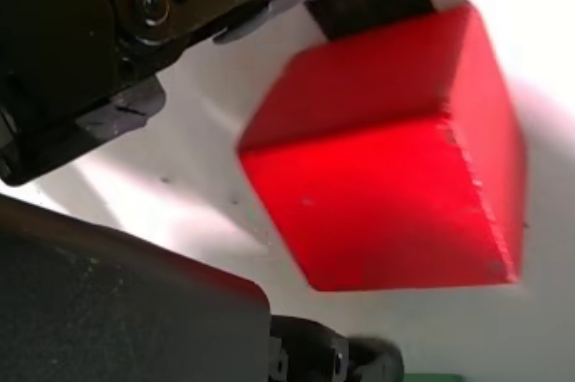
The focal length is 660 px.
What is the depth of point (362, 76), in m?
0.142
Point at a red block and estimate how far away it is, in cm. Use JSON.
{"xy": [381, 153], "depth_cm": 12.7}
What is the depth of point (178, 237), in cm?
23.9
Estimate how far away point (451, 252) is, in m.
0.135
